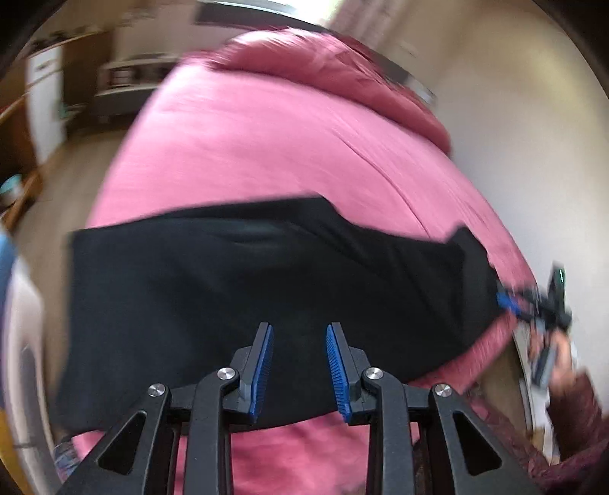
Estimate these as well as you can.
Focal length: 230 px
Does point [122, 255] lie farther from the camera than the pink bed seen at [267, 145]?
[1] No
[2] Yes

1

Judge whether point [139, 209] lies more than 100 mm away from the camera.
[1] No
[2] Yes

2

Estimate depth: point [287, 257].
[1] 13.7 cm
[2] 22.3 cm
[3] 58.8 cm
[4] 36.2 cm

2

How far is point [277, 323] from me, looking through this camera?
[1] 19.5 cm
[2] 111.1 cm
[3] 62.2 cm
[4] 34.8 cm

1

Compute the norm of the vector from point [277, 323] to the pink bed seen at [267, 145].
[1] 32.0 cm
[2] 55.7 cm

1

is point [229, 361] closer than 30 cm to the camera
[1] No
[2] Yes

2

